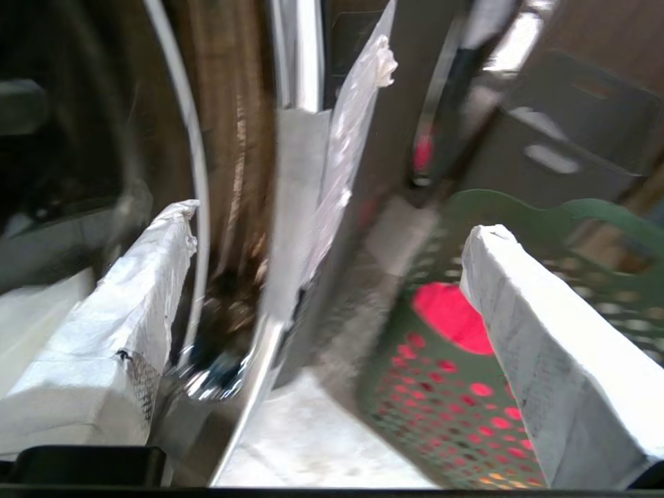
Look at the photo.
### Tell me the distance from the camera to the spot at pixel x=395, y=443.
656 mm.

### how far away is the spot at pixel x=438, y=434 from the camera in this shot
559 mm.

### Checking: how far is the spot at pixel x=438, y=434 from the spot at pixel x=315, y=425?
192 mm.

